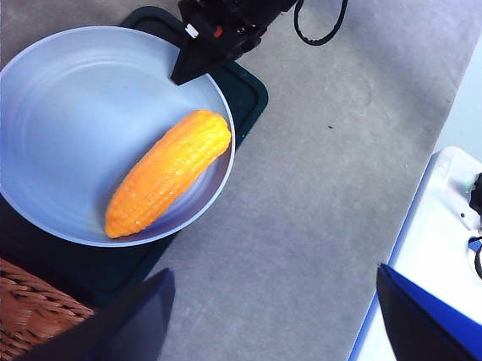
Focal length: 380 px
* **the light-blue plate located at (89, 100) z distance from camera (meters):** 0.356
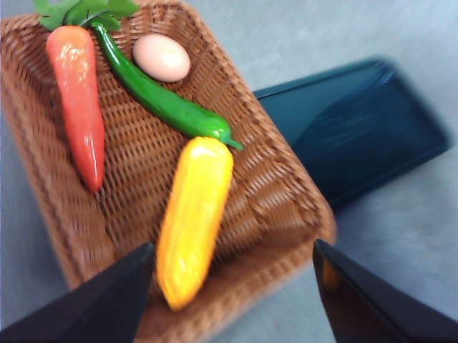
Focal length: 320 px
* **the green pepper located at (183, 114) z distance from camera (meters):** 0.313
